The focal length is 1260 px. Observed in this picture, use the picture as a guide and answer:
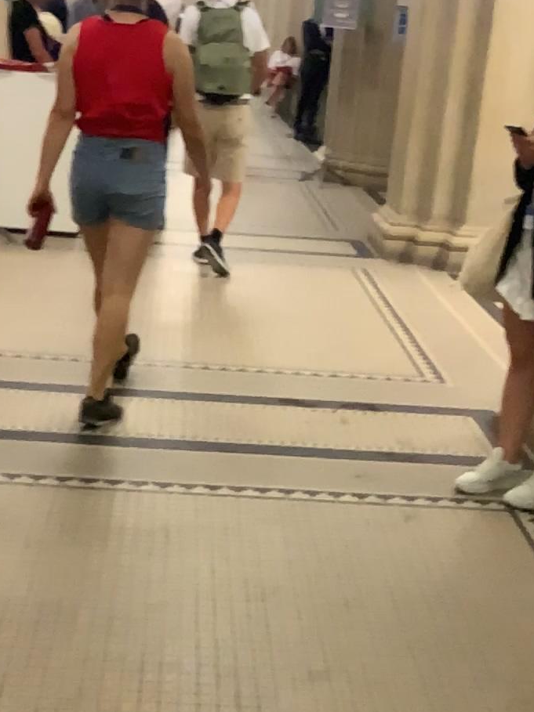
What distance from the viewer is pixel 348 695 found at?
111 inches

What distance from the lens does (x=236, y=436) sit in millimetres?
4520

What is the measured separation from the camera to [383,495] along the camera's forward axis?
4085mm

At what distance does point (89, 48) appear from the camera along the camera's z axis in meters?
4.39

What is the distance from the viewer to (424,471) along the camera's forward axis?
432cm

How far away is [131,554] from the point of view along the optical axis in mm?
3485

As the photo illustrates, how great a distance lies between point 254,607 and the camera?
3.22 m

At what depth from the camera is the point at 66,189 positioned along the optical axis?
4.57 metres

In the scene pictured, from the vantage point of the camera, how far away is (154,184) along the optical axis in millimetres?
4491
